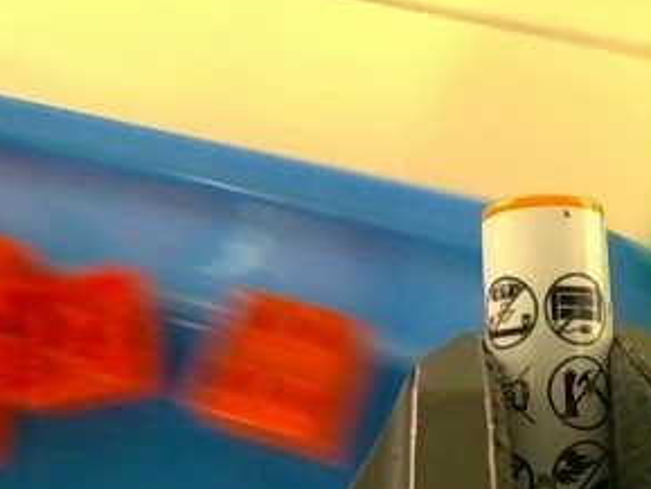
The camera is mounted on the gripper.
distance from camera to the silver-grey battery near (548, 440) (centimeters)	8.6
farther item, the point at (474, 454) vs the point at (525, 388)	point at (525, 388)
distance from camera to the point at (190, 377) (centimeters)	22.0
